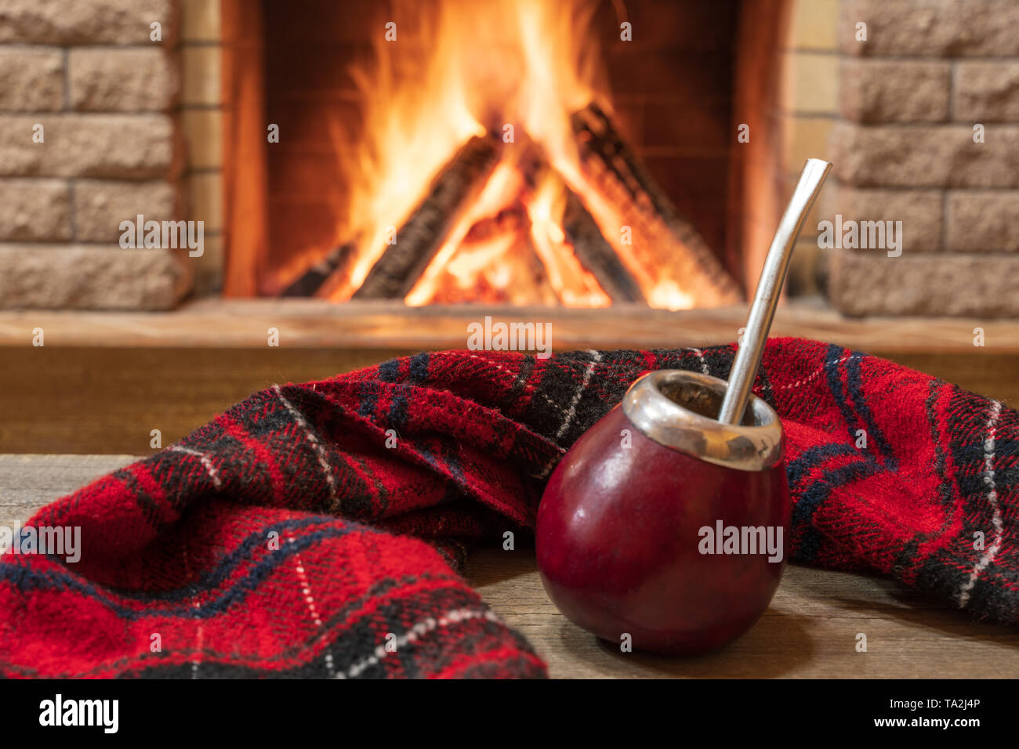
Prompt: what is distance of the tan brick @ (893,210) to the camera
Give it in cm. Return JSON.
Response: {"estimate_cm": 164.9}

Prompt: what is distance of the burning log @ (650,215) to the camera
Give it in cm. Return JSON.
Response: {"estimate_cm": 189.7}

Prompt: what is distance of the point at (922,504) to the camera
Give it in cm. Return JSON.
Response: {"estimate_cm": 98.9}

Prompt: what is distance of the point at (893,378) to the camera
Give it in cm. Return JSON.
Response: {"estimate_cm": 101.2}

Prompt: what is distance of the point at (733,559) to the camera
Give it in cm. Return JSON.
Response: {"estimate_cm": 88.6}

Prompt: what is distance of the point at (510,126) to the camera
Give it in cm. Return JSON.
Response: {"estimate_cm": 192.8}

